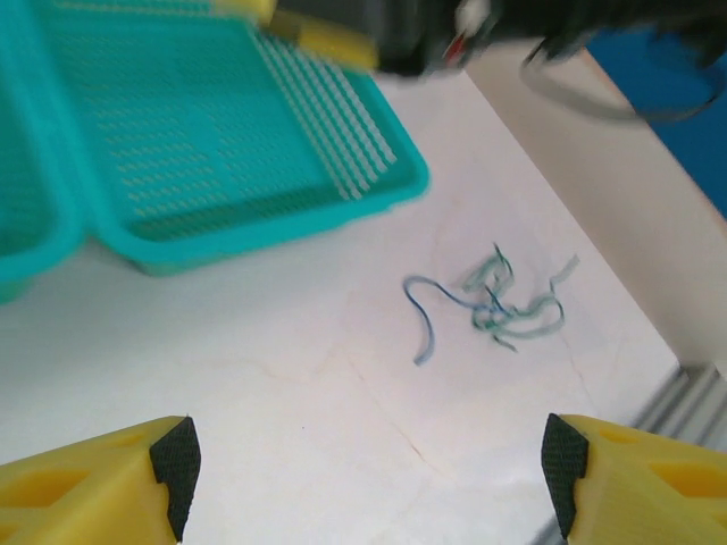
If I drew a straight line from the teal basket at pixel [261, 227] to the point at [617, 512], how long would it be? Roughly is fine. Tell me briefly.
Estimated: 0.25 meters.

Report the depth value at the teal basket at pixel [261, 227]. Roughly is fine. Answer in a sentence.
It's 0.29 meters away.

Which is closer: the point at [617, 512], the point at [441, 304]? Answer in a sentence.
That would be the point at [617, 512].

